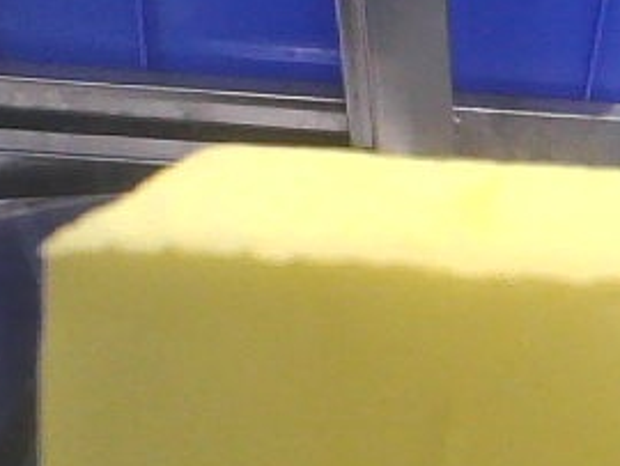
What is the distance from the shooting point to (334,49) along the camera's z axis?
71.5 cm

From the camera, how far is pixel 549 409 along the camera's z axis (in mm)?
73

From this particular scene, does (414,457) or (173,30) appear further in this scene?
(173,30)

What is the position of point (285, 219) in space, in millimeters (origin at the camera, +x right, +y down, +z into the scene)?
(-2, -1, 80)

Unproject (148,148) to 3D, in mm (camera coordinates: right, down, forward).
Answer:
(-99, -53, 712)

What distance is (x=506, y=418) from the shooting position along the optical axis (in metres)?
0.073

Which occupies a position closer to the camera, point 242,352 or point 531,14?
point 242,352

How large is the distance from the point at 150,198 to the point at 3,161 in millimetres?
645

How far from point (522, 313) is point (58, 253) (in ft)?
0.097

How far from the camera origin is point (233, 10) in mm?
709

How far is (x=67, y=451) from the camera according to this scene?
0.255 feet

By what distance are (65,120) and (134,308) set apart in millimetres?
670

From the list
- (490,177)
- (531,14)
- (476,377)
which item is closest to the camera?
(476,377)

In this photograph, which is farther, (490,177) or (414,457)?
(490,177)

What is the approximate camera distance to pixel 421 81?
641mm

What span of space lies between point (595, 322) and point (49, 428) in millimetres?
36

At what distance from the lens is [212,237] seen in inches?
2.95

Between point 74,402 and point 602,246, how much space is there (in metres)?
0.036

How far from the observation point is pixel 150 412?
0.076 meters

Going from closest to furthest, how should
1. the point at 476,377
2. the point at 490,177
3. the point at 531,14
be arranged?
the point at 476,377 → the point at 490,177 → the point at 531,14

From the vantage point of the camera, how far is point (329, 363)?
7.4 centimetres

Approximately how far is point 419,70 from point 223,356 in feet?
1.887

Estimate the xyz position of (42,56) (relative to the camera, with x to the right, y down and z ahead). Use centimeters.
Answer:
(-16.7, -11.2, 73.6)
